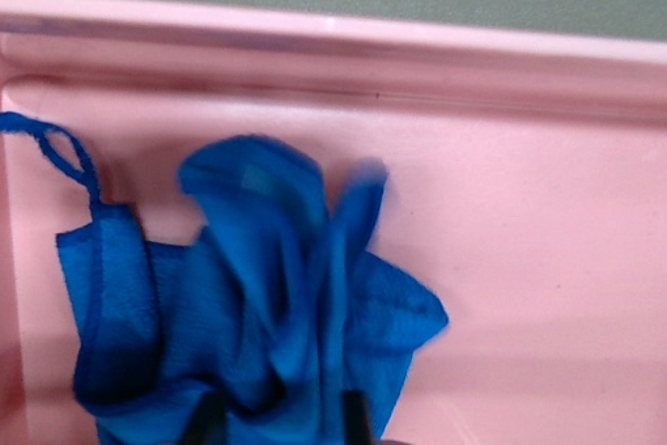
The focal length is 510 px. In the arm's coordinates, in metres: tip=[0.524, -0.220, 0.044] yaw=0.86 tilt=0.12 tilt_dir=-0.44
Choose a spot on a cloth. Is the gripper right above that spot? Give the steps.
Cloth: pixel (276, 313)
Spot straight below the gripper: (282, 398)
Gap right in the picture ~ -0.001 m
Gap up in the picture ~ 0.028 m
Picture right, in the arm's axes = (cos(yaw), sin(yaw)) = (cos(0.86), sin(0.86)) = (0.652, 0.758)
Picture up, in the arm's axes = (-sin(yaw), cos(yaw)) = (-0.758, 0.652)
Move = gap right * picture right + gap up * picture up = -0.001 * (0.652, 0.758) + 0.028 * (-0.758, 0.652) = (-0.022, 0.017) m
Target = tip + move = (0.524, -0.220) + (-0.022, 0.017) = (0.502, -0.203) m
Distance to move = sqrt((-0.022)**2 + 0.017**2) = 0.028 m
Lined up (within 0.02 m)? 0.028 >= 0.02, so no
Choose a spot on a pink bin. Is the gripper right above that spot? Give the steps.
Pink bin: pixel (557, 199)
Spot straight below the gripper: (282, 398)
Gap right in the picture ~ 0.108 m
Gap up in the picture ~ 0.063 m
Picture right, in the arm's axes = (cos(yaw), sin(yaw)) = (cos(0.86), sin(0.86)) = (0.652, 0.758)
Picture up, in the arm's axes = (-sin(yaw), cos(yaw)) = (-0.758, 0.652)
Move = gap right * picture right + gap up * picture up = 0.108 * (0.652, 0.758) + 0.063 * (-0.758, 0.652) = (0.023, 0.123) m
Target = tip + move = (0.524, -0.220) + (0.023, 0.123) = (0.547, -0.097) m
Distance to move = sqrt(0.023**2 + 0.123**2) = 0.125 m
Lined up (within 0.02 m)? 0.125 >= 0.02, so no
